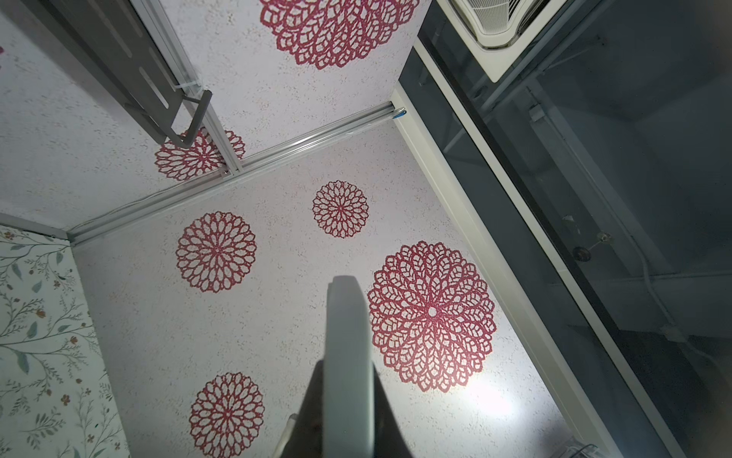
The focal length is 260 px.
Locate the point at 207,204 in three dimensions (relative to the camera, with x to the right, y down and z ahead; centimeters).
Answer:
(-38.7, -5.9, 72.9)

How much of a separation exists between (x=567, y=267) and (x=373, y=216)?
5.452 feet

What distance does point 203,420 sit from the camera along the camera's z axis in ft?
1.992

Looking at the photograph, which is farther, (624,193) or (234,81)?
(624,193)

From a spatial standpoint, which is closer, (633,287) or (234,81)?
(234,81)

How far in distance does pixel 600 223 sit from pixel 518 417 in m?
1.798

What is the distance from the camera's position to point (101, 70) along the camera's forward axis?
0.288 metres

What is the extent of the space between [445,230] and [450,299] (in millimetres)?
193

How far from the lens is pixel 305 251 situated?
73.2cm

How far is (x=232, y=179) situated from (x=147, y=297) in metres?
0.355

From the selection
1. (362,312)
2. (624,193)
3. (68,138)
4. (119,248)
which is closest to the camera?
(362,312)

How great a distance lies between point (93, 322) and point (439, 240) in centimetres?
93.7

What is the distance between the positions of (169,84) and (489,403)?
982 mm

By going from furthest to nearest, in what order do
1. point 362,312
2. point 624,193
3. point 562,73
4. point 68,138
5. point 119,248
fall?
point 562,73 > point 624,193 > point 119,248 > point 68,138 > point 362,312

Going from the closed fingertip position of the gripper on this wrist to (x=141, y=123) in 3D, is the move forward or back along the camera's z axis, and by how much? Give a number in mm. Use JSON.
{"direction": "forward", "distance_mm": 266}

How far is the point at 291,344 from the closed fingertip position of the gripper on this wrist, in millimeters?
637

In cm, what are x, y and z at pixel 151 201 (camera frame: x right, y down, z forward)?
(-51.1, -6.4, 68.4)

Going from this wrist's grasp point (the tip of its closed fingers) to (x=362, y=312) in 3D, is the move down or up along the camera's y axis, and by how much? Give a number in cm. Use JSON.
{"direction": "up", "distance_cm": 2.8}

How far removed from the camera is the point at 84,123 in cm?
43.8

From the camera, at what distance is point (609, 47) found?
172.9 cm

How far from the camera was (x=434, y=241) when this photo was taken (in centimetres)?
78.5

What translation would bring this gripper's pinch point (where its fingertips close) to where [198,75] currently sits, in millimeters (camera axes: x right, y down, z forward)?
(-257, -303, 361)

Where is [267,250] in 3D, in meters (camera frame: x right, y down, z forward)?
(-0.215, 0.061, 0.719)

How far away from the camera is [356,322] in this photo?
0.072 meters

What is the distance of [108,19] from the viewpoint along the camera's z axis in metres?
0.288

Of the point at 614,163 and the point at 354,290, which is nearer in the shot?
the point at 354,290

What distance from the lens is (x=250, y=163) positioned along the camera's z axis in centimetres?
74.6
